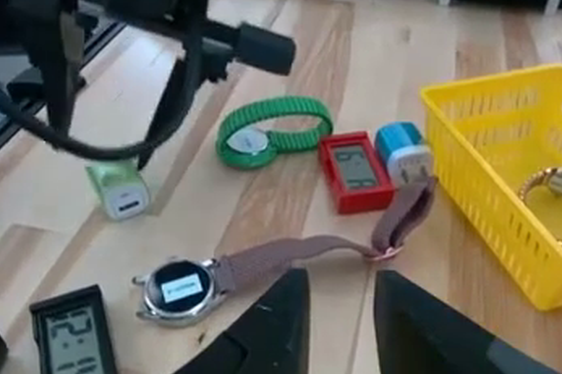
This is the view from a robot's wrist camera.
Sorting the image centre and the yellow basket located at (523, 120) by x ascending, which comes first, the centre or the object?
the centre

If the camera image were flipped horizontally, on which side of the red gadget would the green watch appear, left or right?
right

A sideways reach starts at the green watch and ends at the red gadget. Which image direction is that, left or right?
right

